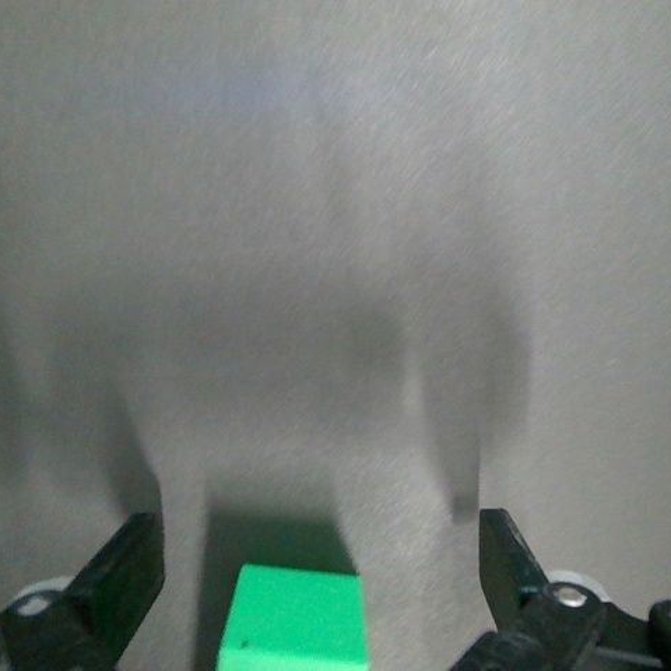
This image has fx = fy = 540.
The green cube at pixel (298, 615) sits three centimetres from the gripper's fingertips.
